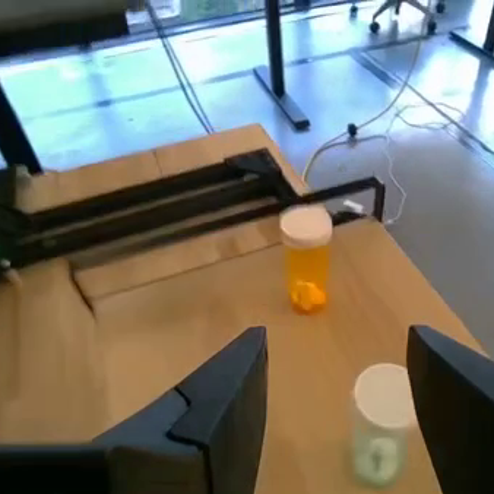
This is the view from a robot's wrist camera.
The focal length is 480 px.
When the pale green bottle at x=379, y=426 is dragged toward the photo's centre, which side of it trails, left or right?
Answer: right
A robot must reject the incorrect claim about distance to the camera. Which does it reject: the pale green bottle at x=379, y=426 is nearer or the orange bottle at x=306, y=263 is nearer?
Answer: the orange bottle is nearer
